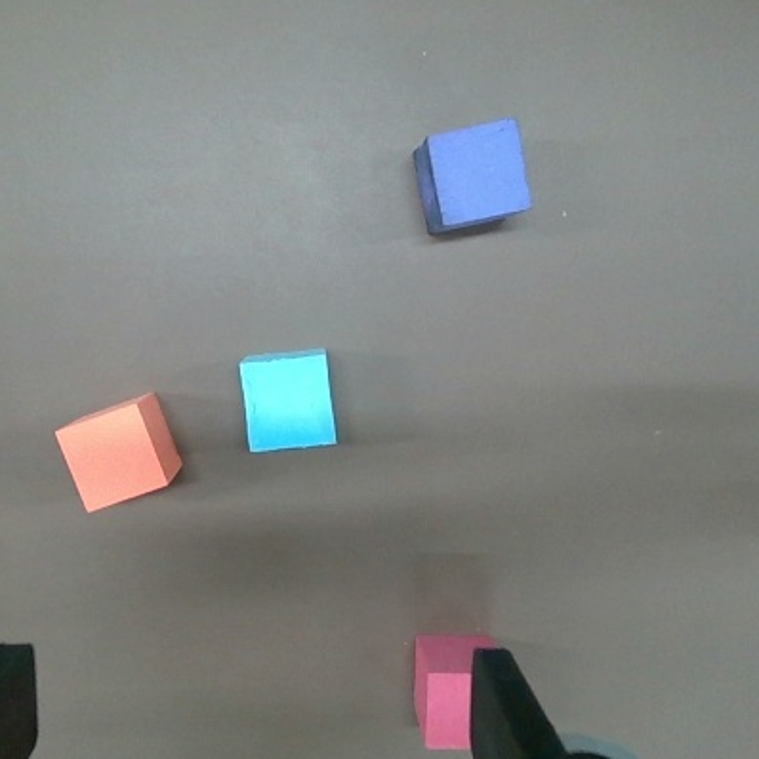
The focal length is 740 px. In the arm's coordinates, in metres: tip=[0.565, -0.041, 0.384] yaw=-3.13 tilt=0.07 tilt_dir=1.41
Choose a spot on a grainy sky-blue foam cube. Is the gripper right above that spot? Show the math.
Grainy sky-blue foam cube: at (287, 386)
Going straight down, the gripper lands at: (294, 401)
Error right in the picture ≈ -0.005 m
Error up in the picture ≈ 0.011 m
Picture right, in the arm's axes = (cos(yaw), sin(yaw)) = (cos(-3.13), sin(-3.13)) = (-1.000, -0.012)
Picture up, in the arm's axes = (-sin(yaw), cos(yaw)) = (0.012, -1.000)
Move = error right · picture right + error up · picture up = -0.005 · (-1.000, -0.012) + 0.011 · (0.012, -1.000) = (0.005, -0.011) m
Target = tip + move = (0.565, -0.041) + (0.005, -0.011) = (0.570, -0.052) m
Length of the move = √(0.005² + (-0.011)²) = 0.012 m
Lined up (within 0.02 m)? 0.012 < 0.02, so yes
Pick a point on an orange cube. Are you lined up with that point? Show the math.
Orange cube: at (121, 452)
Going straight down, the gripper lands at: (294, 401)
Error right in the picture ≈ -0.116 m
Error up in the picture ≈ -0.032 m
Picture right, in the arm's axes = (cos(yaw), sin(yaw)) = (cos(-3.13), sin(-3.13)) = (-1.000, -0.012)
Picture up, in the arm's axes = (-sin(yaw), cos(yaw)) = (0.012, -1.000)
Move = error right · picture right + error up · picture up = -0.116 · (-1.000, -0.012) + (-0.032) · (0.012, -1.000) = (0.116, 0.033) m
Target = tip + move = (0.565, -0.041) + (0.116, 0.033) = (0.681, -0.008) m
Length of the move = √(0.116² + 0.033²) = 0.121 m
Lined up (within 0.02 m)? 0.121 ≥ 0.02, so no
